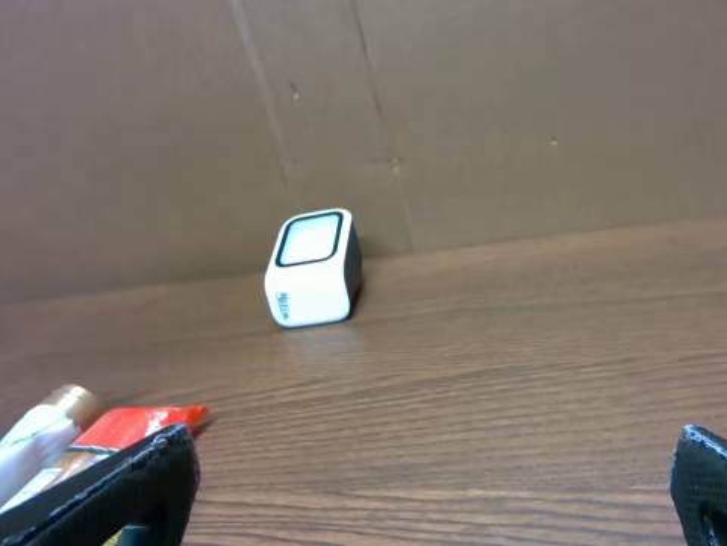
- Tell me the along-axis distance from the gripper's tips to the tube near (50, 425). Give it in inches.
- around 8.8 inches
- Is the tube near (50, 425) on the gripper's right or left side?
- left
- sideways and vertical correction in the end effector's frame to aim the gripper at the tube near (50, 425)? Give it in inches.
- left: 11.9 inches and down: 7.8 inches
